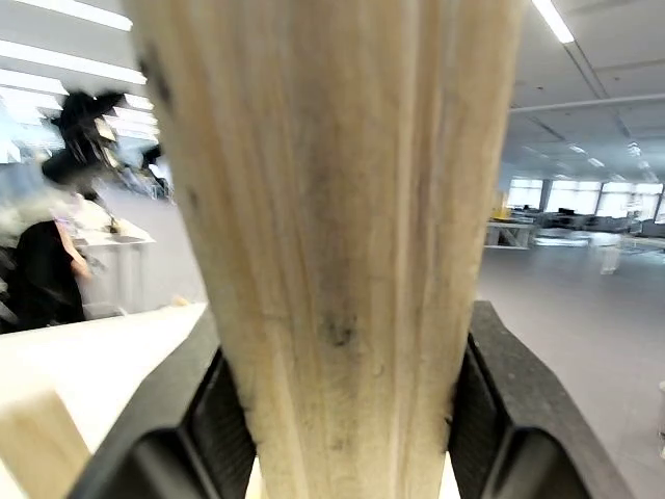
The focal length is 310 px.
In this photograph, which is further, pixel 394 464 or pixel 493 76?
pixel 394 464

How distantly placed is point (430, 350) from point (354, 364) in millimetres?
15

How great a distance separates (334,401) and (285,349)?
0.051ft

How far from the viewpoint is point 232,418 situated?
0.06 meters

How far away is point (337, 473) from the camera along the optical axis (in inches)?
2.93

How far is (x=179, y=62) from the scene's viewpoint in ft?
0.15

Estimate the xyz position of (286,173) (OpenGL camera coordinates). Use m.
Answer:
(-0.009, 0.015, -0.051)

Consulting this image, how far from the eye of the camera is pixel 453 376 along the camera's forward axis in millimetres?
65

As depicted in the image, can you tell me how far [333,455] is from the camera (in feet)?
0.23

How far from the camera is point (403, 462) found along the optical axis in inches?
2.90

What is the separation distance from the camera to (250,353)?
0.201ft

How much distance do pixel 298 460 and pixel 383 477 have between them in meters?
0.02

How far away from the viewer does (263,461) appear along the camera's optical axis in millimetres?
73

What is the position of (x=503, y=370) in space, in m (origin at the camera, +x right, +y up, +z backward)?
(0.030, -0.020, -0.060)

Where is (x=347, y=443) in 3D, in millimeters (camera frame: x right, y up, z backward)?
(1, -40, -70)

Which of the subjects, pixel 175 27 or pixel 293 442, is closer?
pixel 175 27

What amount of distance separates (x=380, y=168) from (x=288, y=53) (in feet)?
0.07

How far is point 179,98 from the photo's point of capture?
4.6cm

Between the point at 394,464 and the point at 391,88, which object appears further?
the point at 394,464

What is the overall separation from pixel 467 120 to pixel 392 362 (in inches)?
1.73

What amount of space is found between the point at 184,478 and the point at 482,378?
0.06 meters
